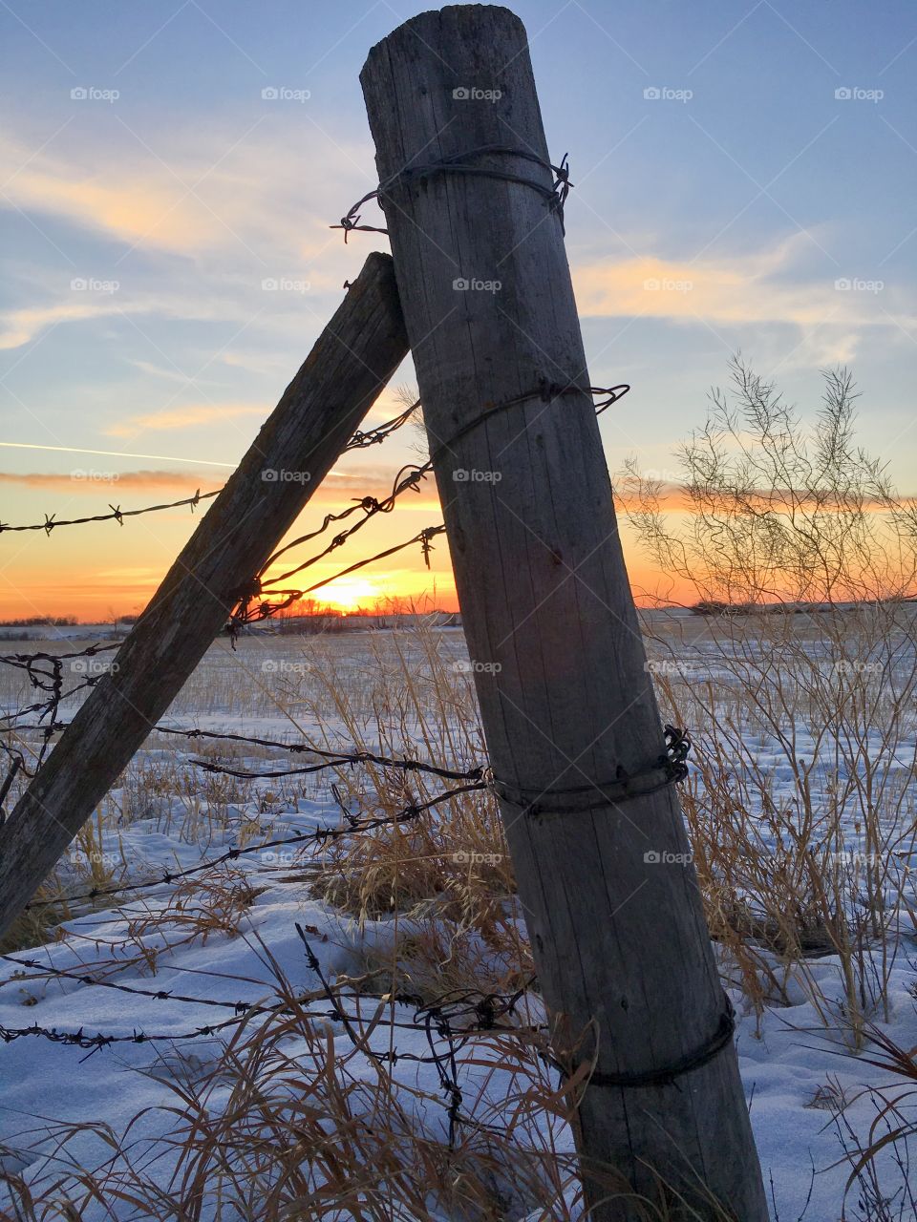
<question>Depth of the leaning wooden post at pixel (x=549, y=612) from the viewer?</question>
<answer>99.4 cm</answer>
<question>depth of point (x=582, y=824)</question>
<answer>99.8 cm</answer>
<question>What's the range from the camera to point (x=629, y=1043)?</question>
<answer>100.0 cm</answer>
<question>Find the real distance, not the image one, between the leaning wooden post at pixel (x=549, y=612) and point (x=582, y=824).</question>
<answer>20.7 cm</answer>
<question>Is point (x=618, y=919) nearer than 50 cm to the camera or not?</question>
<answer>No</answer>
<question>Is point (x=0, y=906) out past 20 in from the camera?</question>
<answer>Yes</answer>
